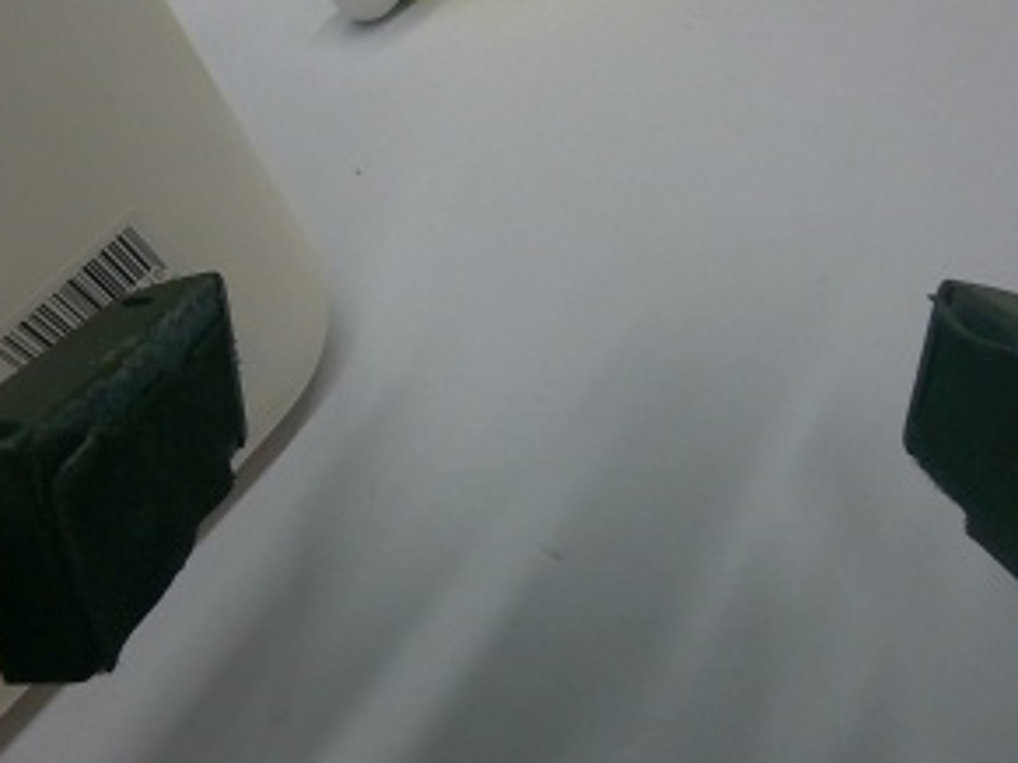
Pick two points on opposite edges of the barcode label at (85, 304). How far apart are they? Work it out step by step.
True span ≈ 2.6 cm
Edge pixels: (10, 367), (155, 246)
Apparent span = √((155 - 10)² + (367 - 246)²) = 189 px
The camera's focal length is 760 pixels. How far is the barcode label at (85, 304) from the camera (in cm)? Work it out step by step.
Depth = focal length × true span / apparent span = 760 × 2.6 / 189 = 10.5 cm
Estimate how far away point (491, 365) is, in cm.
15.8
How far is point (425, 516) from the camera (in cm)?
14.1
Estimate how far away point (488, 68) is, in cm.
22.4
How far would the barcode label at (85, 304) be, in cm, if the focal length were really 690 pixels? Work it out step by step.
Depth = focal length × true span / apparent span = 690 × 2.6 / 189 = 9.5 cm
